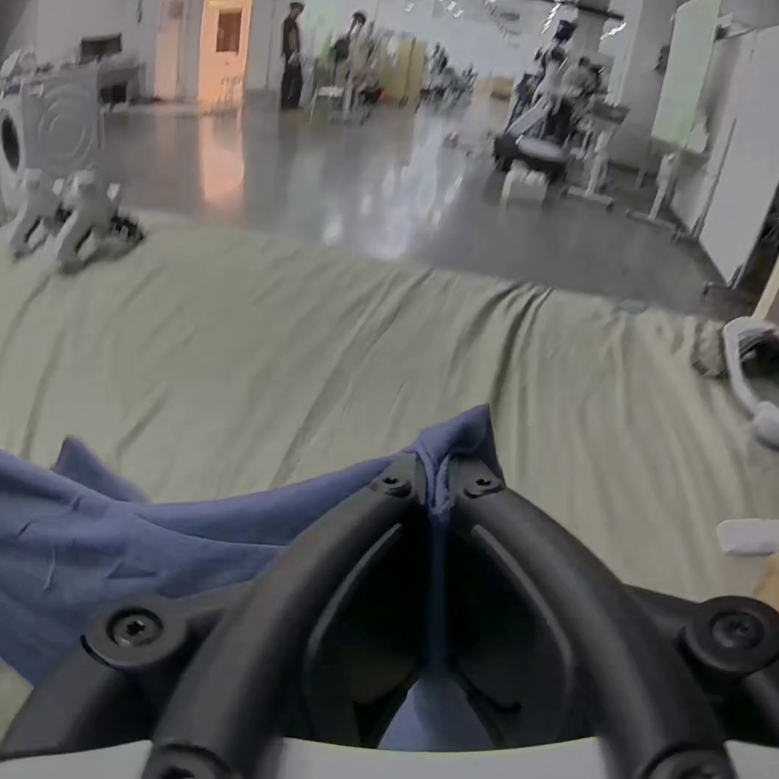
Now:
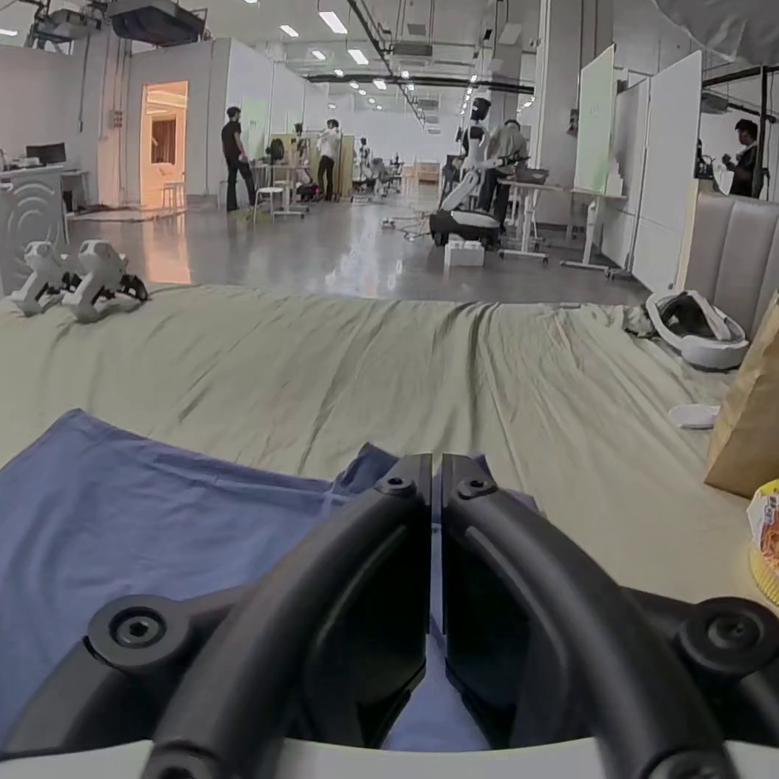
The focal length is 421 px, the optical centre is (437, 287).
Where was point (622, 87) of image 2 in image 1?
[721, 34]
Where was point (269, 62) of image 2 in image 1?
out of view
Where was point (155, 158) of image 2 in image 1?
[220, 47]
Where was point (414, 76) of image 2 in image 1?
out of view
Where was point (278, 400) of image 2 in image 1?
[236, 433]
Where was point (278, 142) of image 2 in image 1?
[343, 42]
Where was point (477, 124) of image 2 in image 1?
[560, 46]
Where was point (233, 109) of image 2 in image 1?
[296, 5]
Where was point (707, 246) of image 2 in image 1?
out of view
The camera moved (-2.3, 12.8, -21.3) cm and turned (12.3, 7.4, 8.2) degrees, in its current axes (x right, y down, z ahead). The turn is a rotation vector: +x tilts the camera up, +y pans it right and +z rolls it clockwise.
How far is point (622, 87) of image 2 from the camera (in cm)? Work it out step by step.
In image 1: (721, 34)
Lens distortion: too large to triangulate
Estimated depth ~ 381.1 cm
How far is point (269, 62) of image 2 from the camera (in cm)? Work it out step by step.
In image 1: out of view, so can't triangulate
Estimated depth ~ 667.1 cm
